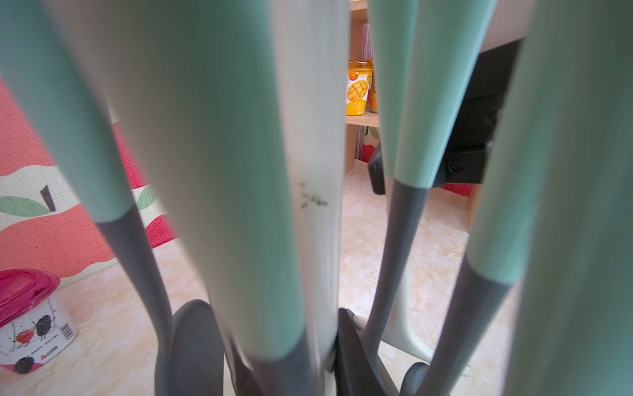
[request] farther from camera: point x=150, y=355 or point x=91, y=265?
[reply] point x=91, y=265
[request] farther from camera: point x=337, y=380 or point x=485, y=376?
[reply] point x=485, y=376
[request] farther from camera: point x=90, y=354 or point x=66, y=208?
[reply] point x=66, y=208
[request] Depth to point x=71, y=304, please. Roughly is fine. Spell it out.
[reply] three hundred seventy-six millimetres
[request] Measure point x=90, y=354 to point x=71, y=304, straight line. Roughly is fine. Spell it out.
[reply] one hundred twenty-two millimetres
